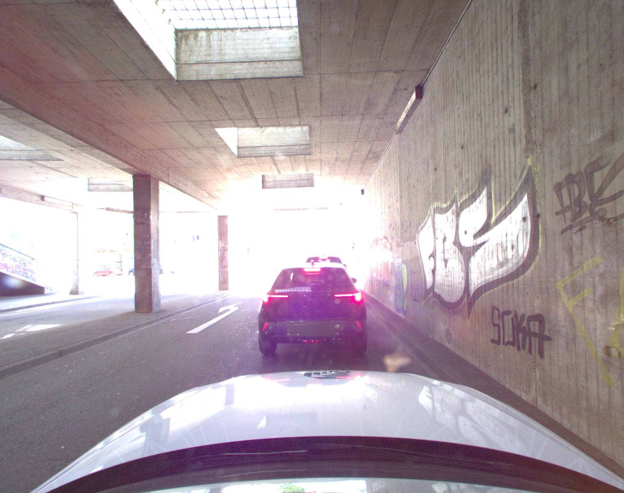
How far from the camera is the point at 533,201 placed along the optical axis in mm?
2697

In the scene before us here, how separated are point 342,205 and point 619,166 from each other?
14.9 metres

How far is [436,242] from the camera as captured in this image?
16.6 ft

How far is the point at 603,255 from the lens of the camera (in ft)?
6.62

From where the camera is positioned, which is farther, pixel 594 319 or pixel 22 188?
pixel 22 188

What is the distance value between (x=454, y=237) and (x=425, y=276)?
1.40 m

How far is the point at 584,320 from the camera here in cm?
214

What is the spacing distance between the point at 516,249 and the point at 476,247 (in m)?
0.79

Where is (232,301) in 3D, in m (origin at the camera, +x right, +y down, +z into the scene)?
(-3.18, 2.22, 11.77)

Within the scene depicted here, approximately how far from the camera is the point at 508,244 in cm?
305

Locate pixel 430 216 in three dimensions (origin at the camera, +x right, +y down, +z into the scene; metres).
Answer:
(2.24, -0.54, 5.34)

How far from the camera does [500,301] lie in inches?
127

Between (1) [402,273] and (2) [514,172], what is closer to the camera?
(2) [514,172]

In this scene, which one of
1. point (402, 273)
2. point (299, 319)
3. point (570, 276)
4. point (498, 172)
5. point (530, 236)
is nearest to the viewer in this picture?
point (570, 276)

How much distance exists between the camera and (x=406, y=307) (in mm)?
6795

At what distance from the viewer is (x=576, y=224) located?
2215 mm

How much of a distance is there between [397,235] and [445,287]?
3171 mm

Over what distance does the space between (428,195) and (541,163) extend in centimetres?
284

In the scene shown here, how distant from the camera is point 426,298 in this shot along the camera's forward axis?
5.58m

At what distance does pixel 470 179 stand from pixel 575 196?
172 centimetres

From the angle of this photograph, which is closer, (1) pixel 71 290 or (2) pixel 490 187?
(2) pixel 490 187

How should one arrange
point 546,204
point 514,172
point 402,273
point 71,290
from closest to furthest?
point 546,204 < point 514,172 < point 402,273 < point 71,290

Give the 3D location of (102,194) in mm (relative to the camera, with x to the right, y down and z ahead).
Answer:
(-9563, -2345, 13815)
